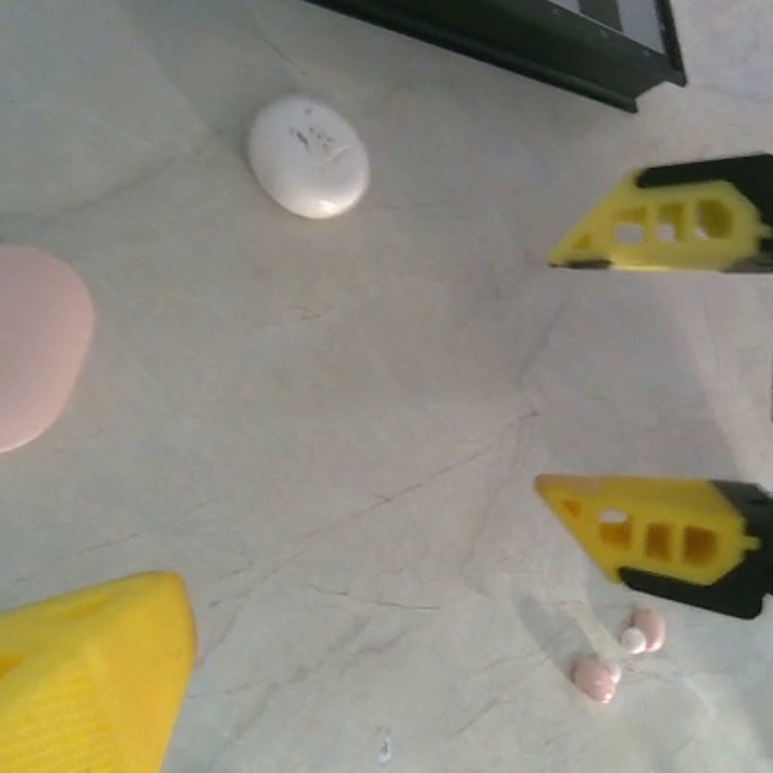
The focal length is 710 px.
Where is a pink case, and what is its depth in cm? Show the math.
Position in the image: (8, 305)
Opposite edges: (9, 245), (9, 449)
Size in pixels = 449 - 245 = 204 px
Real size ~ 5.7 cm
Distance = focal length * real size / size in pixels = 710 * 5.7 / 204 = 19.8 cm
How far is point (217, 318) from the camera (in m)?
0.26
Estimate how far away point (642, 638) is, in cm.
35.8
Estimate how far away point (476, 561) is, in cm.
31.2
